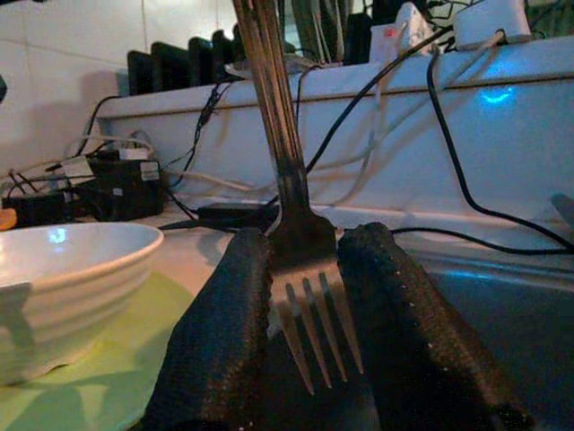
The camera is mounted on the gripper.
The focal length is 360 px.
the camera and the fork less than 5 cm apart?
No.
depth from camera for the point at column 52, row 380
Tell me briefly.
Estimated at 19.0 cm.
